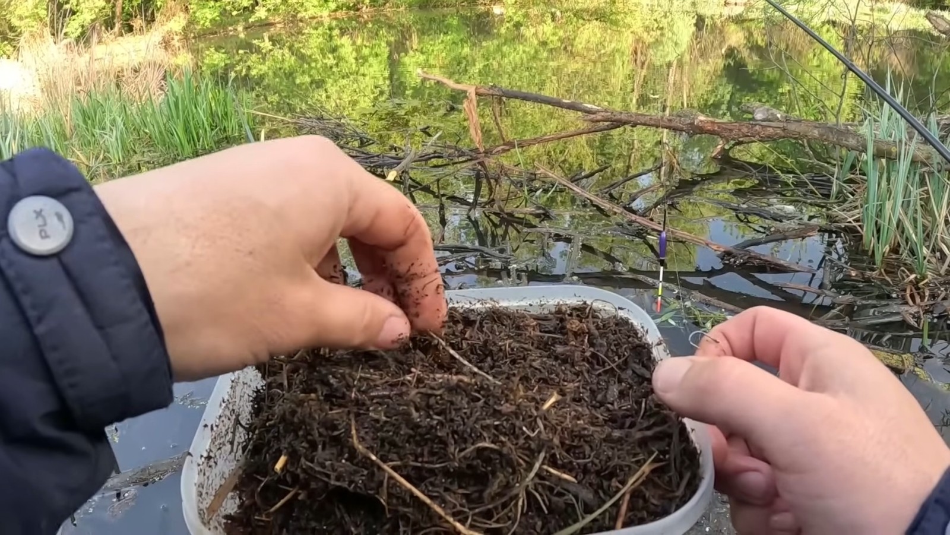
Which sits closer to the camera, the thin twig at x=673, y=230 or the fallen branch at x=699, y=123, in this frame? the thin twig
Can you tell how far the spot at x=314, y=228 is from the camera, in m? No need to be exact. 1.14 m
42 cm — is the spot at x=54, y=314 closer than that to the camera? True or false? false
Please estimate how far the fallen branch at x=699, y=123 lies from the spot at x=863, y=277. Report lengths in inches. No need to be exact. 41 in
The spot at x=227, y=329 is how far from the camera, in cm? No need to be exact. 110 cm
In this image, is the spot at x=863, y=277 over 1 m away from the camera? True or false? true
